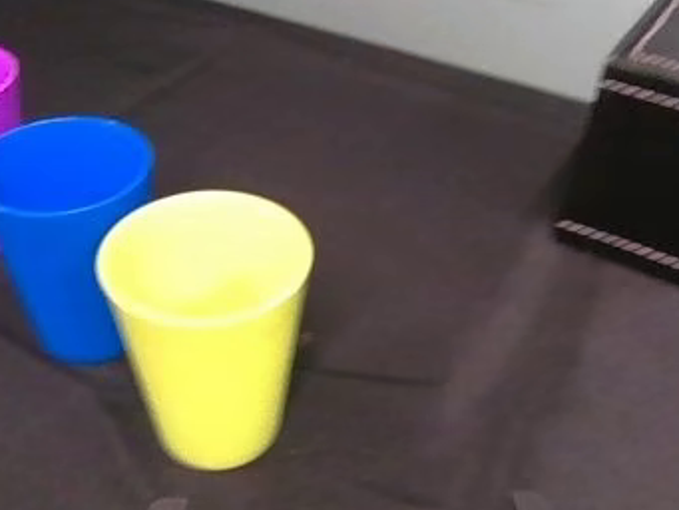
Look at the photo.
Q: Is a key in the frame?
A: no
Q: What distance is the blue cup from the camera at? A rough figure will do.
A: 0.25 m
